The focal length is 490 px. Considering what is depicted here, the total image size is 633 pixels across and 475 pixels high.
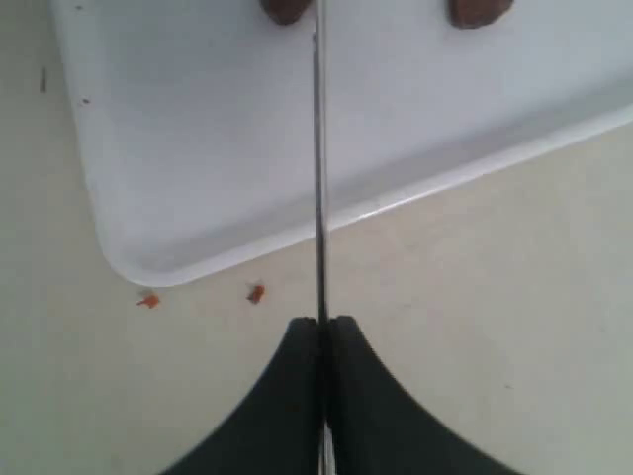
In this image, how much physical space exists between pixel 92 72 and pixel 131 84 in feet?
0.070

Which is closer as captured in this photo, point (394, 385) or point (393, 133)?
point (394, 385)

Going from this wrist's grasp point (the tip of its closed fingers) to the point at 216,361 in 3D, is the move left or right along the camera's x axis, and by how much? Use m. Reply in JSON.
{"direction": "left", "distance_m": 0.042}

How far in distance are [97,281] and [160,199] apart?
0.045 meters

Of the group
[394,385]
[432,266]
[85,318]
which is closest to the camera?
[394,385]

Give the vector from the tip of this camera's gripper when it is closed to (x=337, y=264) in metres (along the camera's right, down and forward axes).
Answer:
(0.008, -0.015, 0.079)

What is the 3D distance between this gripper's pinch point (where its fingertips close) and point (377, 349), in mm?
77

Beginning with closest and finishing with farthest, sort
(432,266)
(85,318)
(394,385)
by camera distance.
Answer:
1. (394,385)
2. (432,266)
3. (85,318)

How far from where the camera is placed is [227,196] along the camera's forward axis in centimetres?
21.1

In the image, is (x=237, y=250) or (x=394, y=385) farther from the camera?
(x=237, y=250)

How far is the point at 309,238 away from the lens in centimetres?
20.3

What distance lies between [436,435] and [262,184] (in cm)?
15.2

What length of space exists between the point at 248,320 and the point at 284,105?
0.093 m

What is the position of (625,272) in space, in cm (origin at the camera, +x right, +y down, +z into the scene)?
(11.4, 2.0, 18.1)

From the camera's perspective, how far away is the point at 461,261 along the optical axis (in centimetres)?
19.1

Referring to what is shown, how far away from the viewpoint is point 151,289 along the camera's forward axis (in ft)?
0.694

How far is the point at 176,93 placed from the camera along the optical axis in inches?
8.80

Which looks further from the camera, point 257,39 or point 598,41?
point 257,39

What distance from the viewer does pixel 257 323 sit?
20.1 cm

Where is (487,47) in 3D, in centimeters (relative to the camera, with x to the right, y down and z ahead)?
(7.1, -7.0, 20.1)

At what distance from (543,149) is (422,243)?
5.7cm

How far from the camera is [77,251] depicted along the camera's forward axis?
220mm

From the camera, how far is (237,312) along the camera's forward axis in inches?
8.02

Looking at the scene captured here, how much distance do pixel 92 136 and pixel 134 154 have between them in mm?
23

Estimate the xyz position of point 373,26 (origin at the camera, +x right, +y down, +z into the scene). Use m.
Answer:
(0.025, -0.083, 0.211)

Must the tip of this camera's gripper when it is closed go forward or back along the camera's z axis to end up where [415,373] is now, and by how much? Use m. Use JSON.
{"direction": "forward", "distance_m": 0.067}

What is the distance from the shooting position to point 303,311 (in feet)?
0.653
